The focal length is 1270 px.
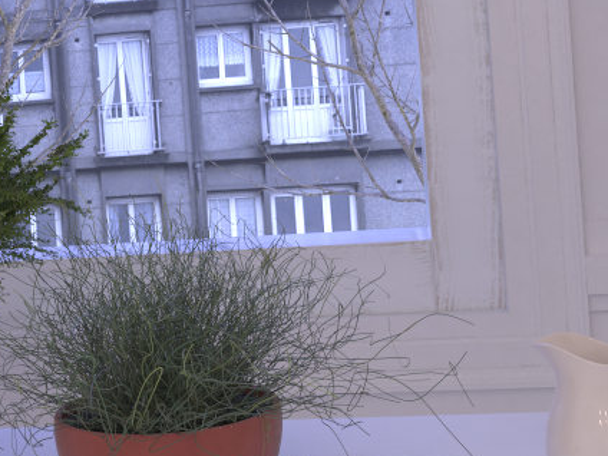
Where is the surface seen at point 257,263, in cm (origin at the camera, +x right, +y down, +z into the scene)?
(-7, 5, 199)

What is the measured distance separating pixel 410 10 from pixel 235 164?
3.13 feet

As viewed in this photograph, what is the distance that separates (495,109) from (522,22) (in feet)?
0.44

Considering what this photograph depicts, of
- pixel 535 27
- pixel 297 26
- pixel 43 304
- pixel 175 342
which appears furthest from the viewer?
pixel 297 26

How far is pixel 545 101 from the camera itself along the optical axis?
189cm

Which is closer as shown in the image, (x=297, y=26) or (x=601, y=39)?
(x=601, y=39)

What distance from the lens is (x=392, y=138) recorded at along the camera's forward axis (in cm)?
525

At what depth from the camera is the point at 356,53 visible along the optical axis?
348 cm

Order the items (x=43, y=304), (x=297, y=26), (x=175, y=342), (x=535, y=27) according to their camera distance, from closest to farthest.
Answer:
(x=175, y=342), (x=535, y=27), (x=43, y=304), (x=297, y=26)

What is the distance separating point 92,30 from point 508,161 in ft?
11.9

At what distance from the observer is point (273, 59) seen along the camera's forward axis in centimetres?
524

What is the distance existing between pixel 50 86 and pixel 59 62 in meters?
0.11

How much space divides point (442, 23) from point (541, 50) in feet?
0.50

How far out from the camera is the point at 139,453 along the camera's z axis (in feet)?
4.00

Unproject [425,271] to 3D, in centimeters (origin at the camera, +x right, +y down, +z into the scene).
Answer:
(18, 6, 197)

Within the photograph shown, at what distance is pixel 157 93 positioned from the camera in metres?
5.29

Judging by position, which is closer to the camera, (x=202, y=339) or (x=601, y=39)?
(x=202, y=339)

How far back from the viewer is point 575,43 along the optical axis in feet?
6.19

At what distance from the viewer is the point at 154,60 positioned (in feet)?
17.3

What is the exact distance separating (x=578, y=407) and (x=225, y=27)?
4.10 meters

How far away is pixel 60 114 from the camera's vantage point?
5318 mm

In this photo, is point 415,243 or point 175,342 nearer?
point 175,342

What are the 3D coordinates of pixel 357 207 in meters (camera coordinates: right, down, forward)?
(0.22, -0.09, 5.29)
